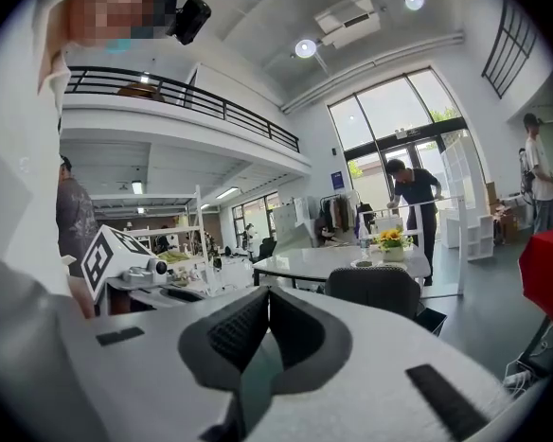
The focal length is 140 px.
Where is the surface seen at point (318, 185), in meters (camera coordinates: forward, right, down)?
(4.114, 1.260, -1.036)

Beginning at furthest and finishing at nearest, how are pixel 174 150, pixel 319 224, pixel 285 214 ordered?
pixel 285 214, pixel 319 224, pixel 174 150

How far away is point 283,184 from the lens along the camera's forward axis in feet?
16.081

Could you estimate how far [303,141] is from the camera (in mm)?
4262

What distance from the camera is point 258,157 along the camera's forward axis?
2605mm

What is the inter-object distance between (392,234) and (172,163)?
11.812 feet

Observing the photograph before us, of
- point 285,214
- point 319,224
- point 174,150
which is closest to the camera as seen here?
point 174,150

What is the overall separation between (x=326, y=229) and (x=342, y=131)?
296.9 cm

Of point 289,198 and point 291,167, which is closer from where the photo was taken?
point 291,167

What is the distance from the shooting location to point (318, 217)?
412.4 cm

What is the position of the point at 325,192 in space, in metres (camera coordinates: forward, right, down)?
(3.999, 1.416, -0.815)

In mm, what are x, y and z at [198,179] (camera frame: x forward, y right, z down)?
(3607, -2201, -1173)

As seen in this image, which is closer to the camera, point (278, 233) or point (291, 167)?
point (291, 167)

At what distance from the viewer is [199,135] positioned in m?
1.707

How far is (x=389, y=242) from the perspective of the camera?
669 mm

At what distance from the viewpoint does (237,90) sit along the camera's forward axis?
9.205 ft

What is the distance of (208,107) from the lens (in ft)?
6.800

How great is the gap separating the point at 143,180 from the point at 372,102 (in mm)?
6482

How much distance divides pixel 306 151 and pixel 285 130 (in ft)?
3.252

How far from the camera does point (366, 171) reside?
3451 mm

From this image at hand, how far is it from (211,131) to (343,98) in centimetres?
426.9

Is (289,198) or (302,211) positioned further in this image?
(289,198)

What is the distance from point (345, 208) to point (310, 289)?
235.4 cm
